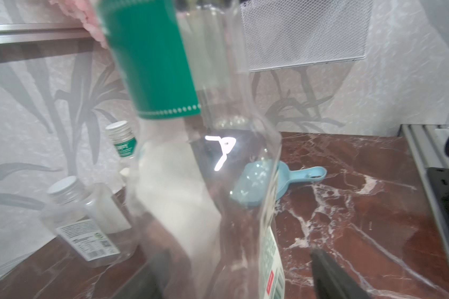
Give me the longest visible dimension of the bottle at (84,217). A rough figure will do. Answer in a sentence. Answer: I'd guess 169 millimetres.
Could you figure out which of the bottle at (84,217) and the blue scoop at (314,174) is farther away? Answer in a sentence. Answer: The more distant is the blue scoop.
